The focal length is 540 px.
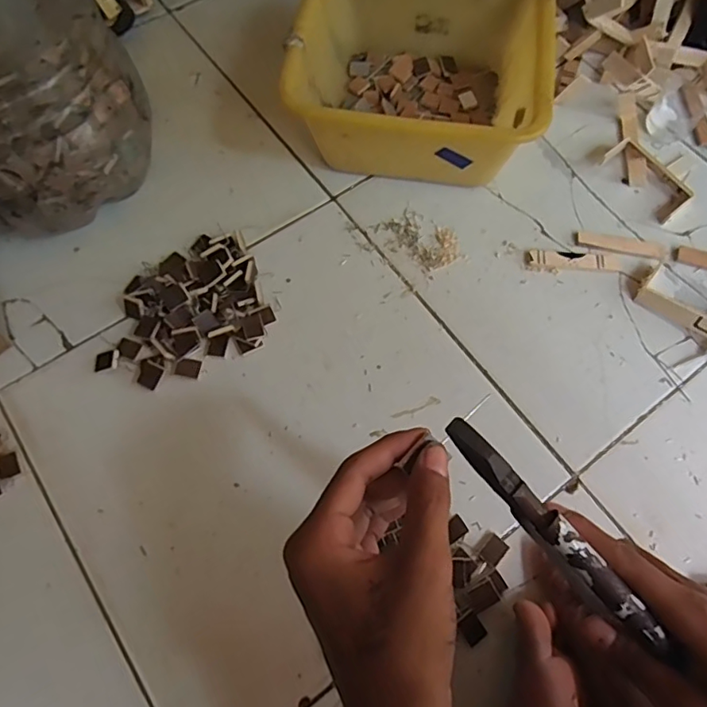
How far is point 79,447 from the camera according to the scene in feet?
1.701

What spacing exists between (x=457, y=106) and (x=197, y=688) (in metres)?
0.660

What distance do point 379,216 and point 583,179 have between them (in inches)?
9.77

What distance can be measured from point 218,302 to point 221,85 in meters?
0.321

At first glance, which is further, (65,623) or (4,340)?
(4,340)

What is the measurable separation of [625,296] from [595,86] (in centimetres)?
28.7

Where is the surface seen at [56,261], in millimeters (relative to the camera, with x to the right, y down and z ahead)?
(-314, -98, 596)

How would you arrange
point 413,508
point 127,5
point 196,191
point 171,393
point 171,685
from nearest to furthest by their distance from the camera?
point 413,508 → point 171,685 → point 171,393 → point 196,191 → point 127,5

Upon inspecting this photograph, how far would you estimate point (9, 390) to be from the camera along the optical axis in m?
0.543

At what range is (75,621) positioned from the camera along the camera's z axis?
466 millimetres

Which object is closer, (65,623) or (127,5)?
(65,623)

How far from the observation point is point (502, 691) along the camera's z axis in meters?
0.436

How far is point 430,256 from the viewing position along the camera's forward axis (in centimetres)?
58.8

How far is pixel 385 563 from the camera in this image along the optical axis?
247 mm

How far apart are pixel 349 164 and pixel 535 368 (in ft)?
1.026

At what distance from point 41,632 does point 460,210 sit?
563mm

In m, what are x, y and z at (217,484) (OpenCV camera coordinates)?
(-0.123, 0.119, 0.504)

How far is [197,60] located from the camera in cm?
71.1

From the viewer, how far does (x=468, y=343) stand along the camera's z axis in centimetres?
55.0

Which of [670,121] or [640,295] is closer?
[640,295]

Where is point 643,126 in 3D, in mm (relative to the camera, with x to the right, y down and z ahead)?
(356, -279, 637)

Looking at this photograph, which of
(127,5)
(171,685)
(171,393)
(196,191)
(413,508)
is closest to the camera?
(413,508)

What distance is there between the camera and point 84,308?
0.575 m
